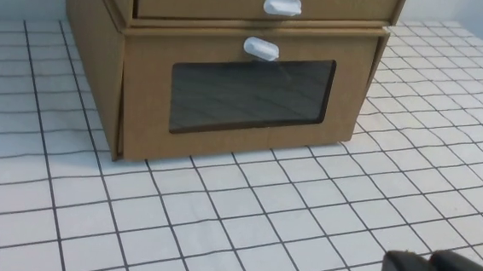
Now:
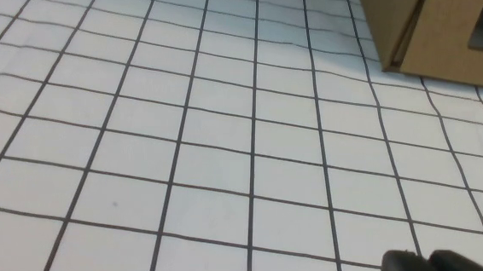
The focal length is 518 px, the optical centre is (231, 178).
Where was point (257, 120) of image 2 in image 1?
out of view
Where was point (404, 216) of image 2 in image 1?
out of view
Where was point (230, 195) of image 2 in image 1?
out of view
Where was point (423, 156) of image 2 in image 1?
[147, 238]
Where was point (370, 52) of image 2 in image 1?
[102, 143]
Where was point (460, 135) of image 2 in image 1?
[176, 207]
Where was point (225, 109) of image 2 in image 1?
out of view
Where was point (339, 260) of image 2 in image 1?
out of view
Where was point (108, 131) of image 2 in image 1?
out of view
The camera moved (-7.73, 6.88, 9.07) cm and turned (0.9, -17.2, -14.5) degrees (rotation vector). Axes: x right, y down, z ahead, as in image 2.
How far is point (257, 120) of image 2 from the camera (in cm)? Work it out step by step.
Match in image 1: out of view, so can't triangulate
Depth ≈ 34.3 cm
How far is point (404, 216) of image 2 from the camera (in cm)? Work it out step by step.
Match in image 1: out of view, so can't triangulate
Depth ≈ 29.7 cm
